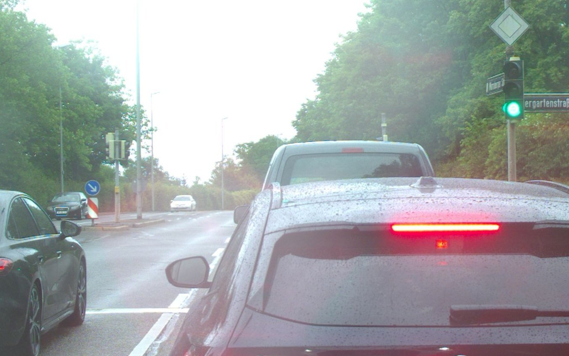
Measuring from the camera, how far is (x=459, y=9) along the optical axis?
6762 cm

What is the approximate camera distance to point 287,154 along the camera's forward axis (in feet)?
38.6

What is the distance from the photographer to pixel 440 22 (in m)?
64.2

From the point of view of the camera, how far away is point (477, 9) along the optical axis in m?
64.8

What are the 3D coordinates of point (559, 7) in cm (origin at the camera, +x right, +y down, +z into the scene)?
(1098, -674, 5767)

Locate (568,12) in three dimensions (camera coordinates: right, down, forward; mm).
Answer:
(11317, -6575, 57609)

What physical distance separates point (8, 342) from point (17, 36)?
7023 cm

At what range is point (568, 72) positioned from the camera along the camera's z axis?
186ft

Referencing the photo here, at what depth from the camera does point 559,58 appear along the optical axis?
2247 inches

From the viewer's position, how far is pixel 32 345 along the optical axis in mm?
11521

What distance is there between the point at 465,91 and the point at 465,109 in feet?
16.9

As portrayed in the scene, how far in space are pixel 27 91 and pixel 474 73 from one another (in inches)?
999

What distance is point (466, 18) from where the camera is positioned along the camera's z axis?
6142 cm

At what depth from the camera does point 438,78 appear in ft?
211

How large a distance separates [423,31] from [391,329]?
63418mm

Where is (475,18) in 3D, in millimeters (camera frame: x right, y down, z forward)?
(8214, -6812, 62224)

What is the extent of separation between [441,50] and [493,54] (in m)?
4.38

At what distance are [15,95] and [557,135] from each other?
3744cm
